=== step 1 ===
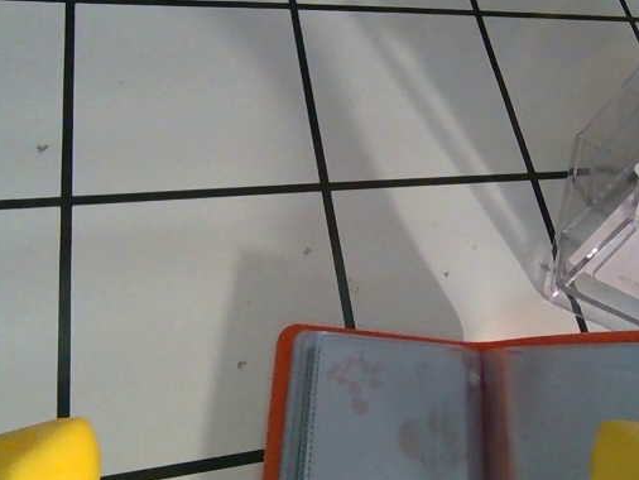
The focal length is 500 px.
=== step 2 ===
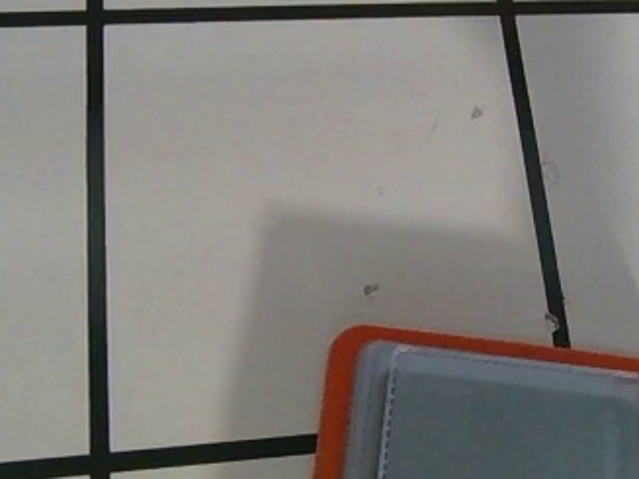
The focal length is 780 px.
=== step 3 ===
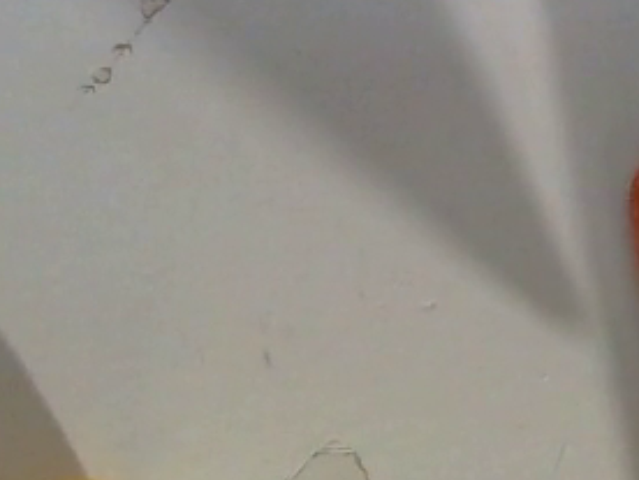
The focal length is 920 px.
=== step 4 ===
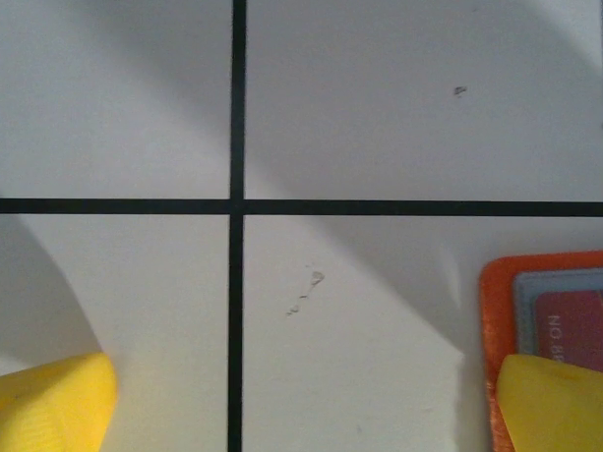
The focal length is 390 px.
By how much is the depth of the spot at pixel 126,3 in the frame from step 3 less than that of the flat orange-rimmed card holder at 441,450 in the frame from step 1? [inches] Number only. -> 2.7
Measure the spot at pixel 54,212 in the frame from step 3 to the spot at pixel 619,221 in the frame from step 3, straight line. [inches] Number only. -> 2.4
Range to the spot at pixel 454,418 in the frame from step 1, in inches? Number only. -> 6.7
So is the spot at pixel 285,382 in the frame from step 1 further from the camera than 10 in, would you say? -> No
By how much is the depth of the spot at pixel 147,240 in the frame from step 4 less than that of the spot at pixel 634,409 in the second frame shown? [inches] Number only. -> 2.3
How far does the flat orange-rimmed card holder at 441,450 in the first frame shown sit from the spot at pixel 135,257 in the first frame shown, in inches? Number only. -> 5.1
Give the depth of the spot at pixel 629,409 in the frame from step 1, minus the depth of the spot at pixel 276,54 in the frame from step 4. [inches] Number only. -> 1.8
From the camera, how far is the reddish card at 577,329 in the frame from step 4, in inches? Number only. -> 3.7
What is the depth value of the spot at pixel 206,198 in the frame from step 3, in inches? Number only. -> 3.9
